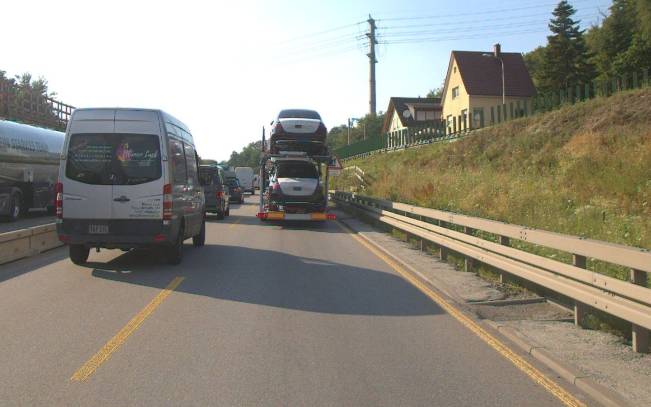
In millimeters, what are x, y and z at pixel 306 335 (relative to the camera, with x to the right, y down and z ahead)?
(-199, 1262, 7360)

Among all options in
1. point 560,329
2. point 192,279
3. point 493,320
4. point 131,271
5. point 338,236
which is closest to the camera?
point 560,329

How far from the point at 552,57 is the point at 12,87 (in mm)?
53673

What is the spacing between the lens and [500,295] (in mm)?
9775

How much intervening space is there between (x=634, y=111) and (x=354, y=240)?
17.1m

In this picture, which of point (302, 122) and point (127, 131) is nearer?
point (127, 131)

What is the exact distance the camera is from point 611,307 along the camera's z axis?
6.54 m

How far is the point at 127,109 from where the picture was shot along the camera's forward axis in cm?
1155

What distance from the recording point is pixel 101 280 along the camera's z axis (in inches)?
430

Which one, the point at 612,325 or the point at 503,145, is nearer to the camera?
the point at 612,325

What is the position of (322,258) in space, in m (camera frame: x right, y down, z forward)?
(-0.06, 1.03, 14.59)

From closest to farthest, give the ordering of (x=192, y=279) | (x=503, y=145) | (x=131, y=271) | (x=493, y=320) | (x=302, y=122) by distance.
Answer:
(x=493, y=320), (x=192, y=279), (x=131, y=271), (x=302, y=122), (x=503, y=145)

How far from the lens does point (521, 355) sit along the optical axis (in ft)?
21.7

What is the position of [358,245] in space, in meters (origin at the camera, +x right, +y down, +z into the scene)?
(0.77, 0.96, 17.51)

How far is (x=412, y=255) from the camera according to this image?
576 inches

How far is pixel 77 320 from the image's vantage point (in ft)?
25.8

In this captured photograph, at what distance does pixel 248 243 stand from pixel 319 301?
8376 mm

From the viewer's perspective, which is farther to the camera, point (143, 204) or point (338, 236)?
point (338, 236)

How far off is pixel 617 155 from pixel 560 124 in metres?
10.4

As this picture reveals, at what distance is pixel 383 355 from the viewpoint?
6678 mm

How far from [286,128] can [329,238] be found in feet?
15.9

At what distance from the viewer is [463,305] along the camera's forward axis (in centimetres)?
923

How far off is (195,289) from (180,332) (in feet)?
9.45
